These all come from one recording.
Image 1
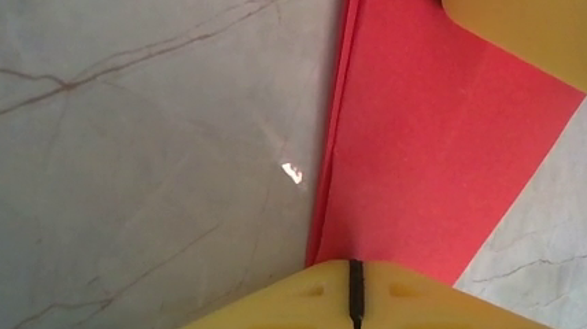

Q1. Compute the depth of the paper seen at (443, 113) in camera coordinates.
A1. 3.9 inches.

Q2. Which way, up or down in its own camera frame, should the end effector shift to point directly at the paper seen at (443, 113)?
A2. Up.

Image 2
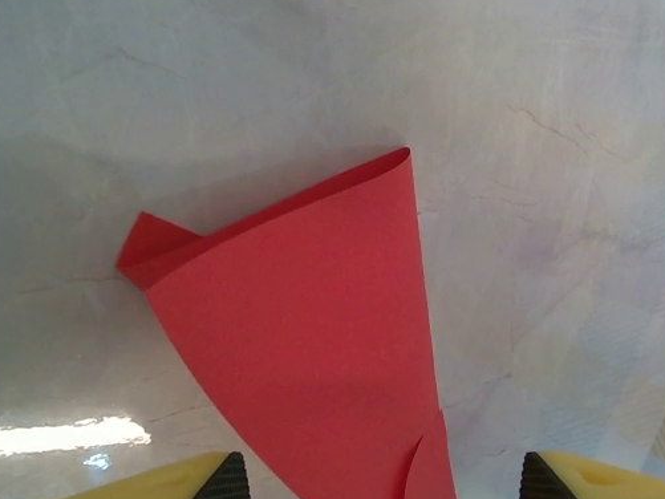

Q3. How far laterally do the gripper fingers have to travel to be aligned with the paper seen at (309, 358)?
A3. 0.8 inches left.

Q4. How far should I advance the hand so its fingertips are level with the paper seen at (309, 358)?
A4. 2.0 inches.

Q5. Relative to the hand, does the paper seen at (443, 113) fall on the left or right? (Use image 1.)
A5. Right.

